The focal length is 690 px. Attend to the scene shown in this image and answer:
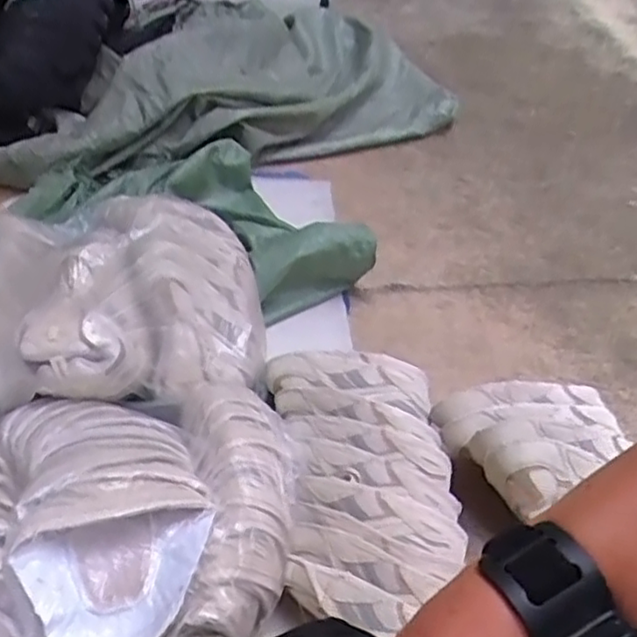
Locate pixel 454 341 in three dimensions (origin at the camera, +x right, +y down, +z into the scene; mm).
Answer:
(219, 37, 1128)

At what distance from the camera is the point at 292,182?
4.914 ft

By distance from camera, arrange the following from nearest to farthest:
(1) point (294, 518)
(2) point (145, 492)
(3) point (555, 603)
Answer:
(3) point (555, 603)
(2) point (145, 492)
(1) point (294, 518)

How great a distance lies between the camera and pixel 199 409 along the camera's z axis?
815 millimetres

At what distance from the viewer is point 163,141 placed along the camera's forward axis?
4.638ft

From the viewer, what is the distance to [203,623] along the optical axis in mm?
601

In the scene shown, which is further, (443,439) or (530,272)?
(530,272)

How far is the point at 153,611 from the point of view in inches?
24.08

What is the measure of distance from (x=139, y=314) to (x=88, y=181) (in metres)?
0.58

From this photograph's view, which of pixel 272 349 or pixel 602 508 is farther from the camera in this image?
pixel 272 349

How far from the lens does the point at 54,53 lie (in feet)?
4.87

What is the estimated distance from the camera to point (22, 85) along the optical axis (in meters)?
1.48

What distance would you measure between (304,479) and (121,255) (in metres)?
0.41

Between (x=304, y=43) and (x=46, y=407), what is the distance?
1.35m

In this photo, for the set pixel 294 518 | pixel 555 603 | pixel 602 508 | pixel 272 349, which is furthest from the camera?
pixel 272 349

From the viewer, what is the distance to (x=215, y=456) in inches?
29.78

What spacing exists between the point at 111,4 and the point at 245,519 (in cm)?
131.5

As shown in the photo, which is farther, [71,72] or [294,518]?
[71,72]

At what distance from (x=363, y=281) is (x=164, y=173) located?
1.438ft

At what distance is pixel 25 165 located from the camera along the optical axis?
1339 millimetres

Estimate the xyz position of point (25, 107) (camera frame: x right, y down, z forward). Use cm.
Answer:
(-63.8, -46.0, 149.4)

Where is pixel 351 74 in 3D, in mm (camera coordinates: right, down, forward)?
(93, -693, 1995)

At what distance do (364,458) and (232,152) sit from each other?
0.83 meters
